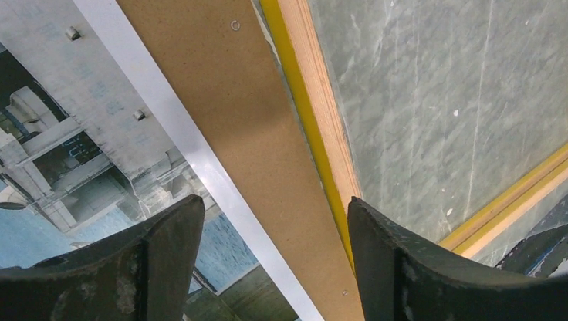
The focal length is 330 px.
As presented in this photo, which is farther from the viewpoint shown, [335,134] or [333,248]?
[333,248]

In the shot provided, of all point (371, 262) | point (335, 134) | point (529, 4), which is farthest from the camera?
point (529, 4)

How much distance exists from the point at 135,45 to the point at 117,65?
0.040 feet

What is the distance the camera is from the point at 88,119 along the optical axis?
149mm

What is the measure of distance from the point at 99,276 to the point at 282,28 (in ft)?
0.456

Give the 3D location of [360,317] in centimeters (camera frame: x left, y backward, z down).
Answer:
(-6.7, -28.8, 13.7)

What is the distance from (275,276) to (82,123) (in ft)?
0.489

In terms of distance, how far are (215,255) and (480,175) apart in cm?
25.4

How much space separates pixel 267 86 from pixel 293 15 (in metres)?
0.039

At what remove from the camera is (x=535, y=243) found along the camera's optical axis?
406mm

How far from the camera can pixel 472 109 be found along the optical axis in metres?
0.275

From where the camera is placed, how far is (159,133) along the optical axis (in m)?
0.164

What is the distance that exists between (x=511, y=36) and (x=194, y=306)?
315mm

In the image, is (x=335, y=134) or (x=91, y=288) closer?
(x=91, y=288)

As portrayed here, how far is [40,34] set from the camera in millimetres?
132

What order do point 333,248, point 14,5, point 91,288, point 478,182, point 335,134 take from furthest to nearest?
1. point 478,182
2. point 333,248
3. point 335,134
4. point 14,5
5. point 91,288

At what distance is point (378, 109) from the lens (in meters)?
0.229

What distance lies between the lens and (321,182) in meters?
0.222

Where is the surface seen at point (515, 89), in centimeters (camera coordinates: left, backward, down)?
(-20.8, -29.3, -6.4)

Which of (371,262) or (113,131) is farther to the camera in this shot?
(113,131)

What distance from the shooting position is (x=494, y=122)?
293mm

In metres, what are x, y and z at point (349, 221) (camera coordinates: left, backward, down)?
(-0.028, -0.141, 0.026)

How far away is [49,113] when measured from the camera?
14.2 centimetres
